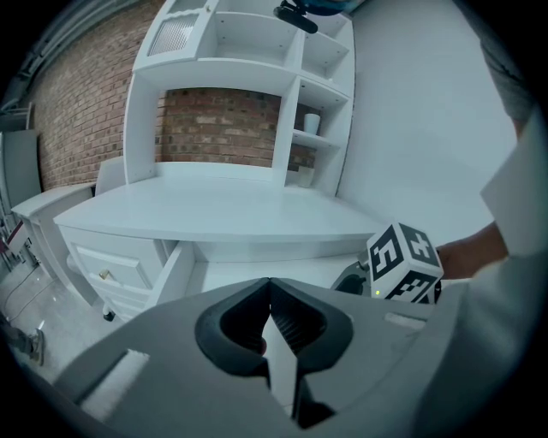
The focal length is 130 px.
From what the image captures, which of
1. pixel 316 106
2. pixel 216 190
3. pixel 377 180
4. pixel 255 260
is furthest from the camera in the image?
pixel 377 180

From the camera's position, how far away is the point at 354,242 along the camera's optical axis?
0.367 metres

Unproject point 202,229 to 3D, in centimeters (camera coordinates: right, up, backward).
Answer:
(-11.1, -1.9, -18.8)

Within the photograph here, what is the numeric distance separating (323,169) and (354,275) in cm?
62.7

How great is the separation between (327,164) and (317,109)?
0.407 m

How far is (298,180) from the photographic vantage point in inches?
24.42

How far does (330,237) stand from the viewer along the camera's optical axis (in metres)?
0.239

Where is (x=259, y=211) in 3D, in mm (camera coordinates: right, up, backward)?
(-30, 14, -288)

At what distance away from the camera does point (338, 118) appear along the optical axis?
1.684 ft

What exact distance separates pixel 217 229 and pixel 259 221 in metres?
0.078

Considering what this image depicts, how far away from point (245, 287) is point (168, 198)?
34.8cm

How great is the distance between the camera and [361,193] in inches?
30.69

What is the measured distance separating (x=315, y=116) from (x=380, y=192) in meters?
0.571

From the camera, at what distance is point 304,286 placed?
90 mm

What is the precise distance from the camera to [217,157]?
69.7 cm

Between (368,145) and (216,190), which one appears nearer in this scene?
(216,190)

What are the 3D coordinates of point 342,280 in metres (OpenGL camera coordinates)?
(0.126, -0.115, -0.207)

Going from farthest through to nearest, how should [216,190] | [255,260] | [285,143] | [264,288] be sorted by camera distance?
1. [285,143]
2. [216,190]
3. [255,260]
4. [264,288]

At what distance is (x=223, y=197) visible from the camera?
34.8 cm

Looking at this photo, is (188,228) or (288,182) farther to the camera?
(288,182)

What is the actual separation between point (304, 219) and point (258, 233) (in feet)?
0.412

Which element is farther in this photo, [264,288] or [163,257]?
[163,257]

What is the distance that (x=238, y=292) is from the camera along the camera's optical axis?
78mm
